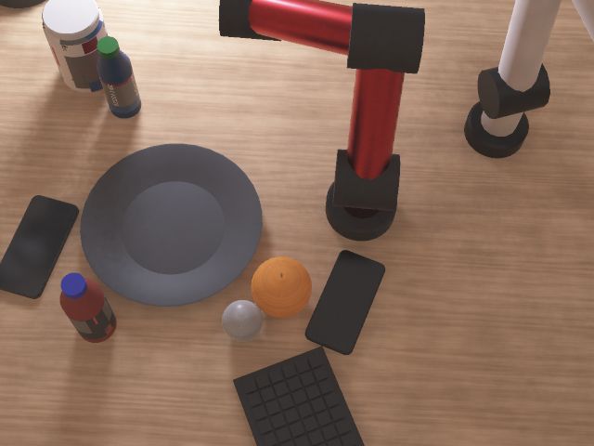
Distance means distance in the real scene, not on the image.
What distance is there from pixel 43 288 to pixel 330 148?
0.476 metres

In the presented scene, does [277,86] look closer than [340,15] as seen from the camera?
No

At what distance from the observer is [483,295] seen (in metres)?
1.182

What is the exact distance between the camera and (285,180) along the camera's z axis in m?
1.259

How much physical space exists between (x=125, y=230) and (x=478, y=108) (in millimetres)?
570

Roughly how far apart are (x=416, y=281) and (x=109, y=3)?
70.2 cm

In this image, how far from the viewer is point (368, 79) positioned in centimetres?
101.9

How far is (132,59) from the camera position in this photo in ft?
4.436

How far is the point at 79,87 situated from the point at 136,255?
1.000 ft

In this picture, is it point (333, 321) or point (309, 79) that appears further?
point (309, 79)

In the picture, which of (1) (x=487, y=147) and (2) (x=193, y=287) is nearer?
(2) (x=193, y=287)

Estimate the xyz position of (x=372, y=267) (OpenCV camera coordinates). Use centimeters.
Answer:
(10.9, 6.3, 119.0)

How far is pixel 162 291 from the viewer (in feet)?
3.810

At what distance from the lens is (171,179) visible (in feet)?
4.101

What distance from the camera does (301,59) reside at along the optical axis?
1.359 metres

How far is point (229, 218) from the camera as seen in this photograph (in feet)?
4.007

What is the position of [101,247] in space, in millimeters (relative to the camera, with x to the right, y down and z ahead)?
(-281, 35, 1189)
